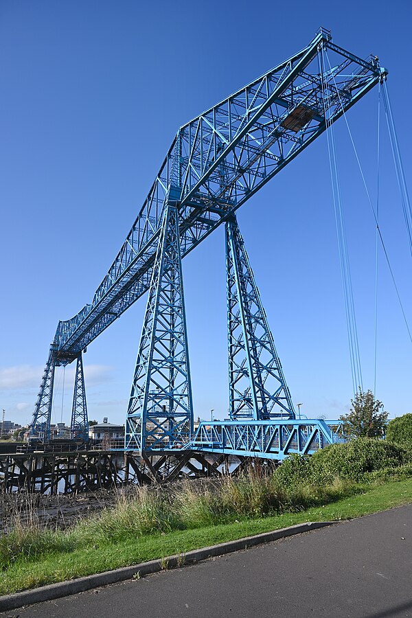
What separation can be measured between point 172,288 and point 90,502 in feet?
41.3

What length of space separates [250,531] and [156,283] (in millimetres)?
19459

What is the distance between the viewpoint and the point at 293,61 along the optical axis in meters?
18.7

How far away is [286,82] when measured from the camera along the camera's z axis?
18312 mm

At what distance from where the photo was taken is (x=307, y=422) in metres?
14.4

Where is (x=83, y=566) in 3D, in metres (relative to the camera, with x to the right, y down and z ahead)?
(-1.47, 3.08, 4.75)

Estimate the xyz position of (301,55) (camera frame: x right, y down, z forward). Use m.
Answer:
(4.35, -11.57, 18.16)

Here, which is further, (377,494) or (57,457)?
(57,457)

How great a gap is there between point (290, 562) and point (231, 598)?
4.02 ft

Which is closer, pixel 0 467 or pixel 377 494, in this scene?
pixel 377 494

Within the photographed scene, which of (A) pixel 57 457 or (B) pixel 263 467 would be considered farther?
(A) pixel 57 457

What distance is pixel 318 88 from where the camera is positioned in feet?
61.6

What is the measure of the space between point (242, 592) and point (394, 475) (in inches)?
308

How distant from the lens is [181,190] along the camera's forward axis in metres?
26.0

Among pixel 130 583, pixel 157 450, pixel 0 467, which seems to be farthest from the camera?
pixel 0 467

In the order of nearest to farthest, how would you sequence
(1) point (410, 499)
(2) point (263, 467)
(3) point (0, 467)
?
1. (1) point (410, 499)
2. (2) point (263, 467)
3. (3) point (0, 467)

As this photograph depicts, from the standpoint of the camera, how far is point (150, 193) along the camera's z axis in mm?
31656

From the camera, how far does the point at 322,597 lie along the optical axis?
3.96 metres

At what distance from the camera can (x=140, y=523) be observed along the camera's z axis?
6.62 meters

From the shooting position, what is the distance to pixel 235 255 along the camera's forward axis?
24734 millimetres

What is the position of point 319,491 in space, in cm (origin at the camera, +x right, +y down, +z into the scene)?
(239, 385, 836)

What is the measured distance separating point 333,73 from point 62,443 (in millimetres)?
43656

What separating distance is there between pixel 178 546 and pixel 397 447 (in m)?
8.67
